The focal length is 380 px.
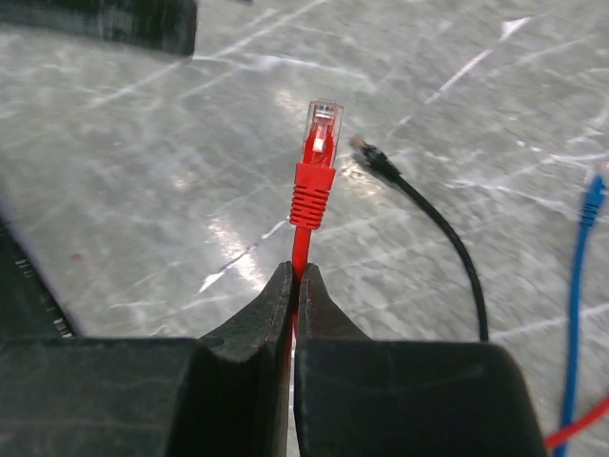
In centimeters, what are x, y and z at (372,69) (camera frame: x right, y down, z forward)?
(4.8, -12.3, 29.3)

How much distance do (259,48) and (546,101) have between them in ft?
0.74

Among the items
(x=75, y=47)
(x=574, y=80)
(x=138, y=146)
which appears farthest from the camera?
(x=75, y=47)

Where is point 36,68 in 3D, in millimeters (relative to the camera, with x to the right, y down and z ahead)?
(-258, -148, 347)

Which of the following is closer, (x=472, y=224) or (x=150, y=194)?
(x=472, y=224)

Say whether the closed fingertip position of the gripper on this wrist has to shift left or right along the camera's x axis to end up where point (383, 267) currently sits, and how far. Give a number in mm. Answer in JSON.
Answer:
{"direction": "right", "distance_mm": 58}

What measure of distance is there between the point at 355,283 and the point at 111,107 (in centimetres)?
26.1

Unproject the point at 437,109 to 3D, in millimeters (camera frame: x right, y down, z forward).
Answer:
(95, -89, 281)

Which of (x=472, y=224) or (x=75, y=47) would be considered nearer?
(x=472, y=224)

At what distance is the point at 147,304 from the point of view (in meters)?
0.30

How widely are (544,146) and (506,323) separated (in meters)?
0.13

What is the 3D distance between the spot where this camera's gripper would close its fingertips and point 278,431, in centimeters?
7.8

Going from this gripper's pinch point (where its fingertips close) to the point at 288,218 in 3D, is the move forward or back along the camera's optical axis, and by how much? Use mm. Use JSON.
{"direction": "forward", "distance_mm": 143}

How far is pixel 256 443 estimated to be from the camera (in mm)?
64

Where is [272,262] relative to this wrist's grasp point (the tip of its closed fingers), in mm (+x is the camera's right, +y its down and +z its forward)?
(-25, 9, 141)

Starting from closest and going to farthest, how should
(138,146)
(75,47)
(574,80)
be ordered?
1. (574,80)
2. (138,146)
3. (75,47)

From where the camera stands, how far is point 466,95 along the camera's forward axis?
0.28 metres

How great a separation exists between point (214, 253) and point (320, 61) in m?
0.18

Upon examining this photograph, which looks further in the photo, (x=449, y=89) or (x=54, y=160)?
(x=54, y=160)

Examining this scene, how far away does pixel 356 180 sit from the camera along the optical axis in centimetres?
28.6

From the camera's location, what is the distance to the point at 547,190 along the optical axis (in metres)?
0.26

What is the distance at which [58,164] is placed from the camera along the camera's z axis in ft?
1.09

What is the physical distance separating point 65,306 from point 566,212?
1.316ft

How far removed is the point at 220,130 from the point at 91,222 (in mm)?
137

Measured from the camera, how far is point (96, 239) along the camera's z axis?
0.32m

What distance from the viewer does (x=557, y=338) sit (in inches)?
9.94

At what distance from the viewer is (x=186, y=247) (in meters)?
0.30
